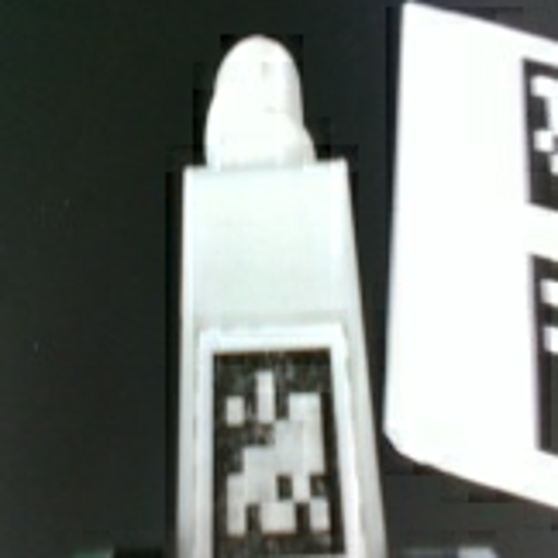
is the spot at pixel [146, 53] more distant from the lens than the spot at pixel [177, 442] Yes
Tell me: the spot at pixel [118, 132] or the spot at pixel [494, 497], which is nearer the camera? spot at pixel [494, 497]
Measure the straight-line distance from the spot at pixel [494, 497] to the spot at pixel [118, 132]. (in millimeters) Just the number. 167
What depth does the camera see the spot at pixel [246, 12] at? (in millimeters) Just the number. 259
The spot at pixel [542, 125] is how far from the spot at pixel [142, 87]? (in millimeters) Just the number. 176
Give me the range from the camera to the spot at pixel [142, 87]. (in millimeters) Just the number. 240
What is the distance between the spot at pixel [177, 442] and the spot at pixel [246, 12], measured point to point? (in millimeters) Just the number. 126
